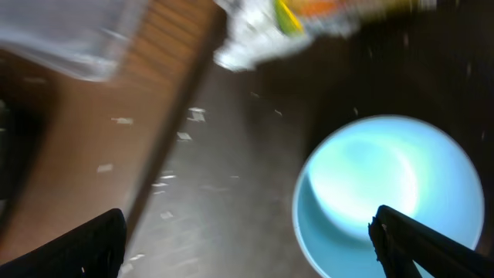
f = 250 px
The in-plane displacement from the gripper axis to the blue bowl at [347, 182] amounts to 9 cm right and 5 cm down.
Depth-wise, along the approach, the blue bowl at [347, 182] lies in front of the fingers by 10 cm.
